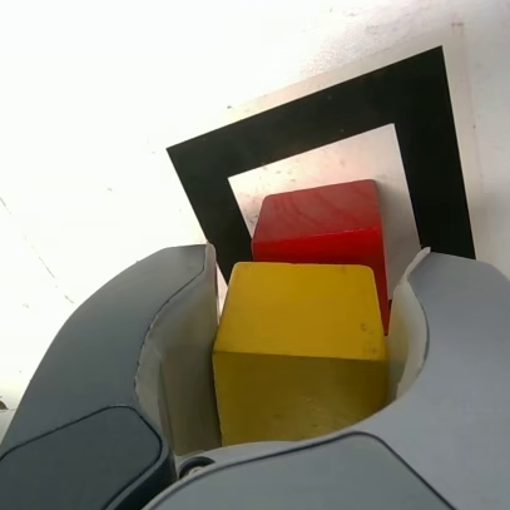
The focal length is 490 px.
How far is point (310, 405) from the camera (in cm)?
11.3
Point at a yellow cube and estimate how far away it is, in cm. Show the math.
Location: (298, 347)
Edge pixels: (213, 355), (383, 342)
Apparent span = √((383 − 213)² + (355 − 342)²) = 170 px
Actual span ≈ 3.8 cm
Distance = focal length × actual span / apparent span = 490 × 3.8 / 170 = 11.0 cm
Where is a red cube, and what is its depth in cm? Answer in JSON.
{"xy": [326, 224], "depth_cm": 15.4}
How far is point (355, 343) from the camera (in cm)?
10.8
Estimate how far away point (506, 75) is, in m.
0.151
